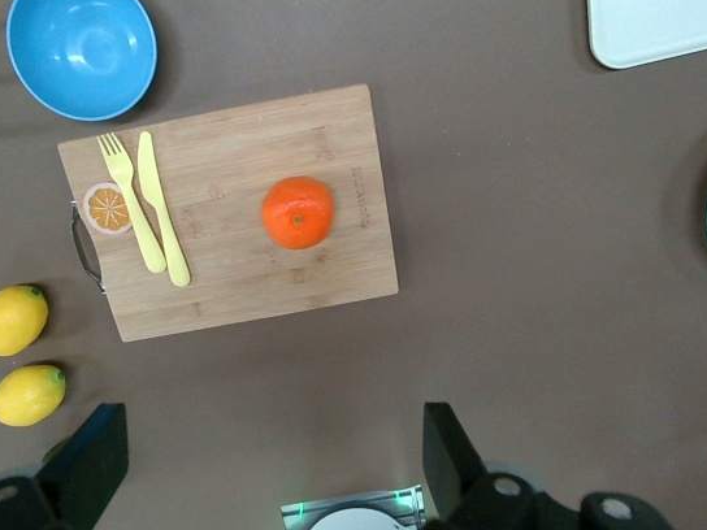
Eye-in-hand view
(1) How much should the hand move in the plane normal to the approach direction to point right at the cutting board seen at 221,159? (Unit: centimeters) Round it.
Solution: 8 cm left and 10 cm up
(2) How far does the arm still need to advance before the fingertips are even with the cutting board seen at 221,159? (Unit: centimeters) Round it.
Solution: 38 cm
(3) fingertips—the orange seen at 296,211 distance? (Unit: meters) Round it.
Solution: 0.33 m
